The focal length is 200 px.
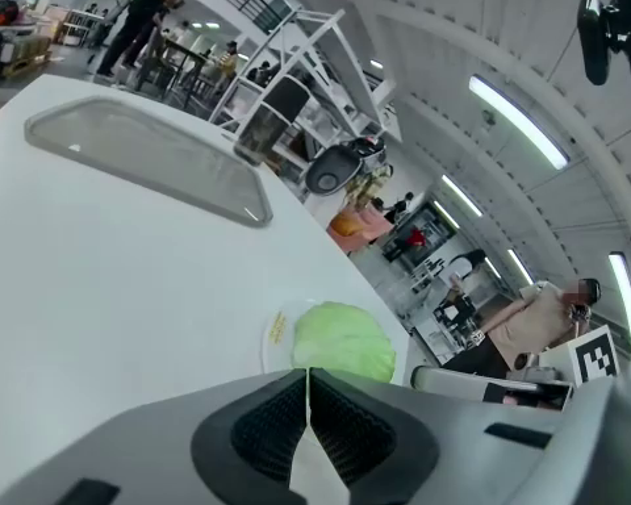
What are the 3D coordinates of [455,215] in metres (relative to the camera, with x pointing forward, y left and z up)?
(4.706, -3.721, 1.042)

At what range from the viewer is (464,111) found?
219.7 centimetres

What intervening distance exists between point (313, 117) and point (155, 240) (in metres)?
2.607

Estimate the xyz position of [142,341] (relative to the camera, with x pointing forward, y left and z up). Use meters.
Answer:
(0.088, 0.103, -0.051)

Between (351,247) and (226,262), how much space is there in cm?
213.1

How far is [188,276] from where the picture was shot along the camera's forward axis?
14.4 centimetres

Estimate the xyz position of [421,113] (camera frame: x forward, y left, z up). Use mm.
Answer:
(2887, -1831, 2423)

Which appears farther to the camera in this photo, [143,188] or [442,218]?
[442,218]

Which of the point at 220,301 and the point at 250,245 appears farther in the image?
the point at 250,245

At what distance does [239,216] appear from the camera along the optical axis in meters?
0.252

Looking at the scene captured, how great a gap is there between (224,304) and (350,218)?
6.775ft

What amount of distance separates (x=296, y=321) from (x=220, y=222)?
5.76 inches

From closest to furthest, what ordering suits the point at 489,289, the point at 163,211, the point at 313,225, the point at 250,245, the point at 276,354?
1. the point at 276,354
2. the point at 163,211
3. the point at 250,245
4. the point at 313,225
5. the point at 489,289

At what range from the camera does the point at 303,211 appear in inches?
19.41

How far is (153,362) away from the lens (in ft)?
0.277

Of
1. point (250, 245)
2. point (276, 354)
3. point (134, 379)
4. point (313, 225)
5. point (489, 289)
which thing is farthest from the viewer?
point (489, 289)

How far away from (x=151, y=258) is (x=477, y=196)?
17.467 ft

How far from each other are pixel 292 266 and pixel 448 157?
474.4 cm

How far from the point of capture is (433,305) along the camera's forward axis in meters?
2.566

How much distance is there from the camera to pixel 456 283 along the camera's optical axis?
7.881 ft

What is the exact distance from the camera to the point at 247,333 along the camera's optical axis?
0.484 ft

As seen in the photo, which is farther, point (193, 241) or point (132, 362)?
point (193, 241)

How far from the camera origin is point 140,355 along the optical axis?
0.081 meters
